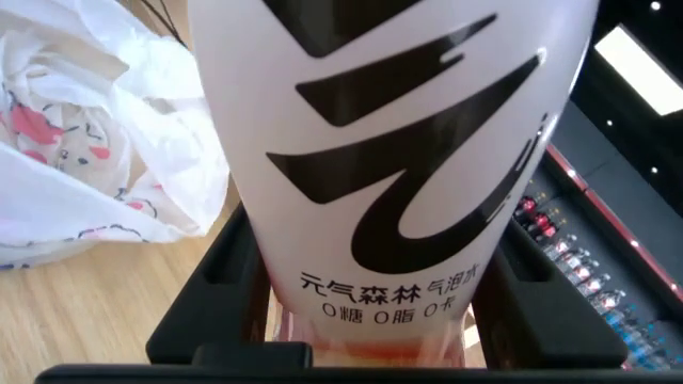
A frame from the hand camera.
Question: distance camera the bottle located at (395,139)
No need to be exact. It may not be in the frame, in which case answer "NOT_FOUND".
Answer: 51 millimeters

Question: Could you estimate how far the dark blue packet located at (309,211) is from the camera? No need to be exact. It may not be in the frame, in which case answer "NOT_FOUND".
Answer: NOT_FOUND

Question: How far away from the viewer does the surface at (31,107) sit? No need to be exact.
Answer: 276 millimeters

